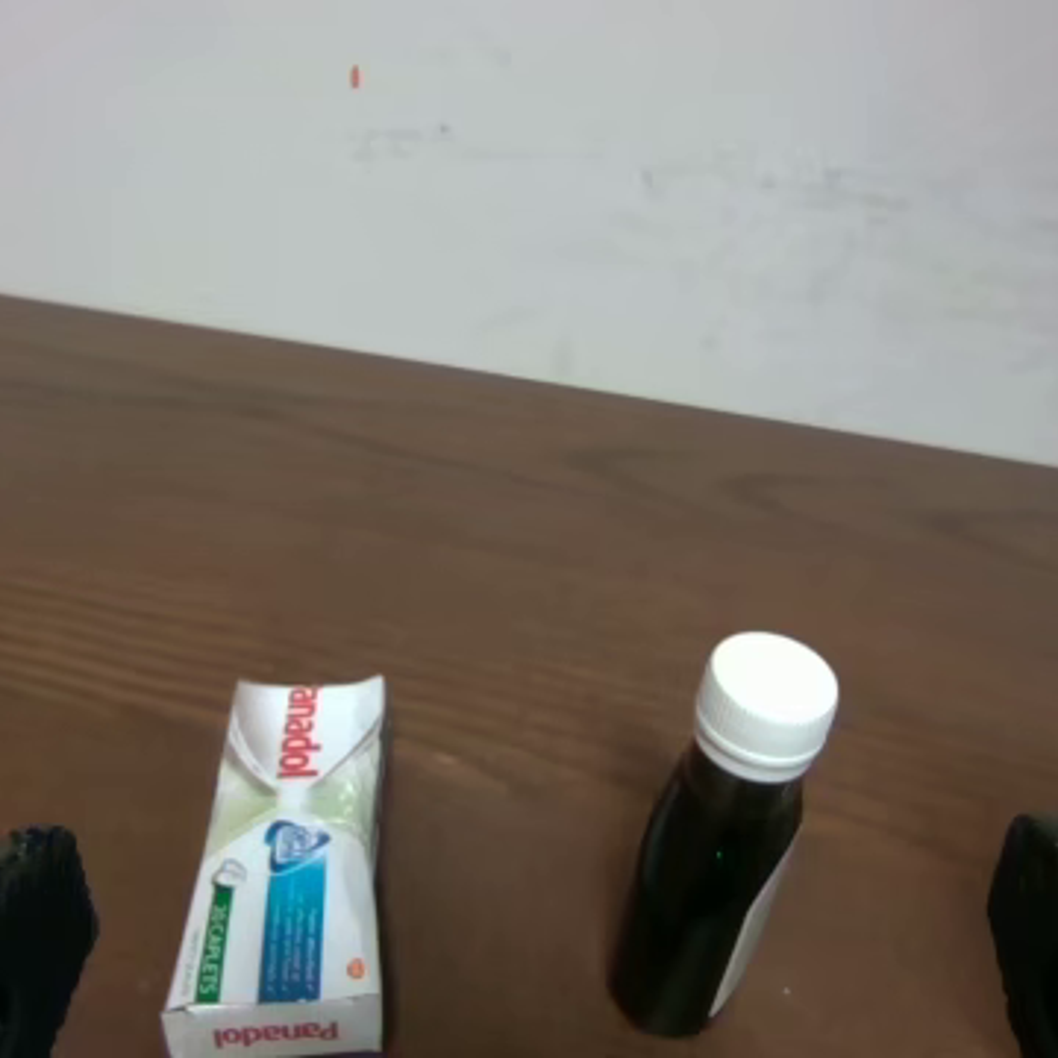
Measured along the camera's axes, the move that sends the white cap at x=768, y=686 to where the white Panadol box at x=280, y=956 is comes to 11.4 centimeters to the left, 6.9 centimeters down and 1.9 centimeters forward.
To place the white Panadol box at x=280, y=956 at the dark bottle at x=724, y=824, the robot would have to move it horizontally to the right in the image.
